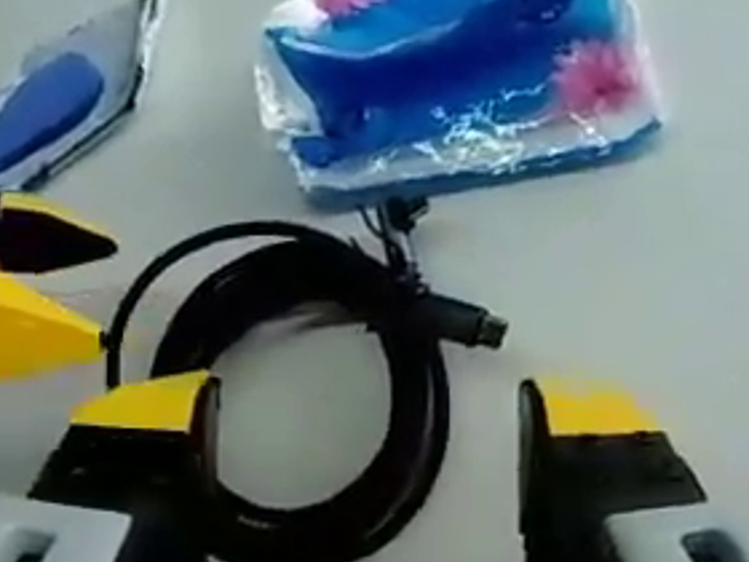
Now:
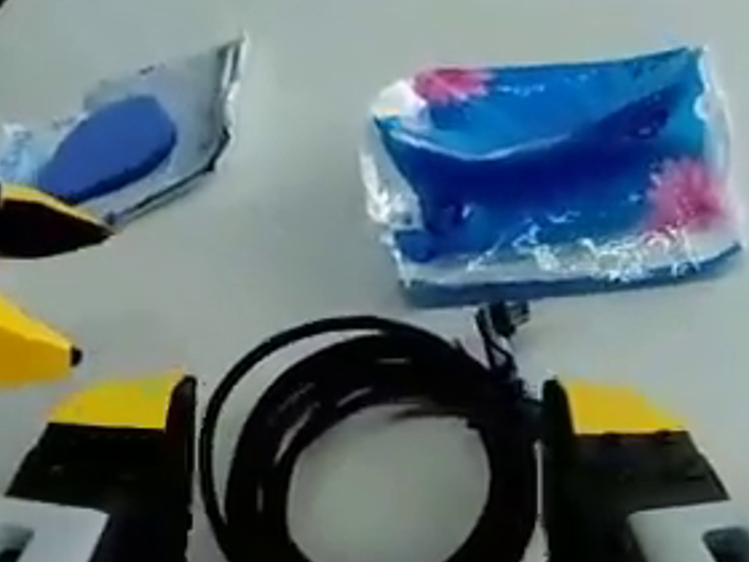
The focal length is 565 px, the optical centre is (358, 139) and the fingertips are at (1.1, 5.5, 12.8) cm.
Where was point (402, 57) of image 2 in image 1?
out of view
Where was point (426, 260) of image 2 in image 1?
[326, 165]
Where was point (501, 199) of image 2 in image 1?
[398, 97]
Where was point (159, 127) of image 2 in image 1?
[88, 79]
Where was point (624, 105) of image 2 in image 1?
out of view
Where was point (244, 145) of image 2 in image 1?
[162, 82]
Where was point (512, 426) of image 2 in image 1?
[408, 320]
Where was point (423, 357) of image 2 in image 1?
[317, 259]
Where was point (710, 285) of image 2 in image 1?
[624, 167]
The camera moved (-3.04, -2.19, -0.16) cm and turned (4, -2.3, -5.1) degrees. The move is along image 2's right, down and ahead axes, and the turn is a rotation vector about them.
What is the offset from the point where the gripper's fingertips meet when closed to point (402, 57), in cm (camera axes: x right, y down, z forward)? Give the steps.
Same point in image 1: out of view, so can't triangulate
Estimated depth ≈ 30.4 cm
Right of the camera = (x - centre x) * depth / focal length = (402 - 358) * 30.4 / 565 = 2.4 cm
Down from the camera = (y - centre y) * depth / focal length = (57 - 139) * 30.4 / 565 = -4.4 cm
Offset = (right, down, depth) - fingertips = (2.4, -4.4, 30.4) - (1.1, 5.5, 12.8) = (1.3, -9.9, 17.6) cm
If I closed now, would that point be between the fingertips? no
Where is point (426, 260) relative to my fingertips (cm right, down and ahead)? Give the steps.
Same point in image 1: (326, 165)
Lens distortion: small
Without the rotation = (326, 165) rotated by (-4, 2.3, 5.1) degrees = (345, 203)
Shift in x = 345 - 426 = -81 px
Pixels from centre = 345 - 358 = -13 px
Depth = (focal length * move right - pixels from centre * move ahead) / shift = (565 * (-3.04) - (-13) * (-0.16)) / (-81) = (-1717.6 - 2.08) / (-81) = -1719.68 / (-81) = 21.2 cm
Right of the camera ≈ 2.6 cm
Down from the camera ≈ 4.7 cm
Offset = (right, down, depth) - fingertips = (2.6, 4.7, 21.2) - (1.1, 5.5, 12.8) = (1.5, -0.8, 8.4) cm
If I closed now, would that point be between the fingertips? no
